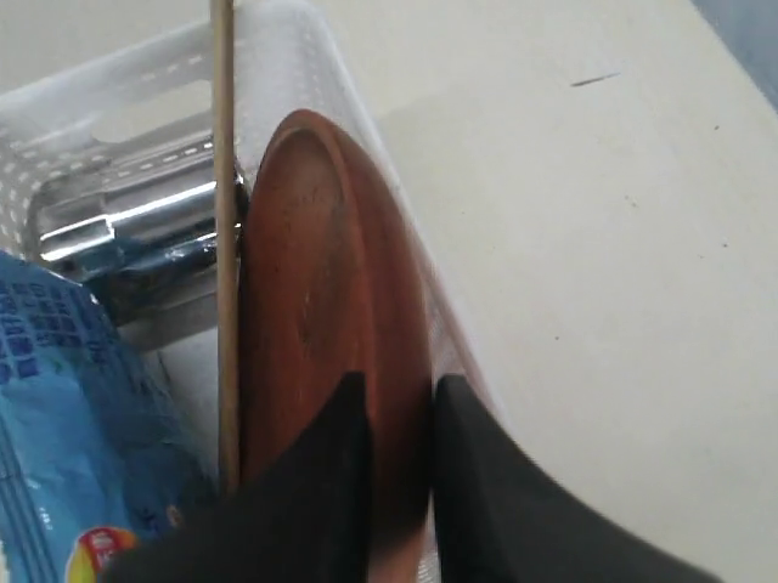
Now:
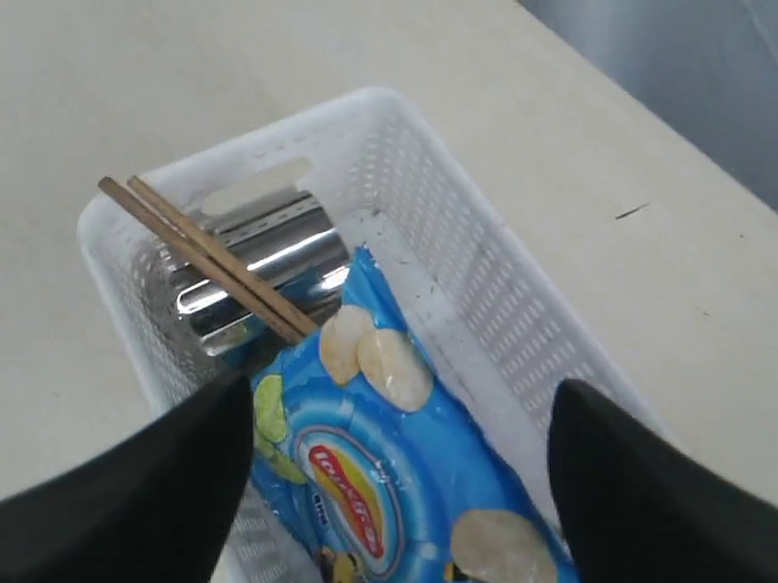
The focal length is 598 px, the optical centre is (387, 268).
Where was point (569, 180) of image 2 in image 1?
[534, 42]
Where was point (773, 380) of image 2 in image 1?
[689, 290]
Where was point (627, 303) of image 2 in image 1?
[550, 180]
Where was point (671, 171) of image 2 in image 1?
[660, 49]
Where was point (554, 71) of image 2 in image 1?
out of view
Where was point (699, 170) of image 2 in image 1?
[695, 52]
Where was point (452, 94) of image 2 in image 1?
out of view
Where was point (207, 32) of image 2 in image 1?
out of view
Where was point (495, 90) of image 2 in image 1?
out of view
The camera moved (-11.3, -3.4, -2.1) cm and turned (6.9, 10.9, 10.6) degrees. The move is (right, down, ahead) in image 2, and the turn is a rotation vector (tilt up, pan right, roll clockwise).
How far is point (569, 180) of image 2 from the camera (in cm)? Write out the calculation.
In image 1: (534, 42)
Lens distortion: small
Corrected for the turn = (534, 42) rotated by (-6.9, -10.9, -10.6) degrees = (380, 113)
Shift in x = 380 - 569 = -189 px
Pixels from centre = 380 - 387 = -7 px
Depth = (focal length × move right - pixels from centre × move ahead) / shift = (598 × (-11.3) - (-7) × (-2.1)) / (-189) = (-6757.4 - 14.7) / (-189) = -6772.1 / (-189) = 35.8 cm
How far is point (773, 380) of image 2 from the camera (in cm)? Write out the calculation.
In image 1: (689, 290)
Lens distortion: small
Corrected for the turn = (689, 290) rotated by (-6.9, -10.9, -10.6) degrees = (564, 316)
Shift in x = 564 - 773 = -209 px
Pixels from centre = 564 - 387 = 177 px
Depth = (focal length × move right - pixels from centre × move ahead) / shift = (598 × (-11.3) - 177 × (-2.1)) / (-209) = (-6757.4 - (-371.7)) / (-209) = -6385.7 / (-209) = 30.6 cm
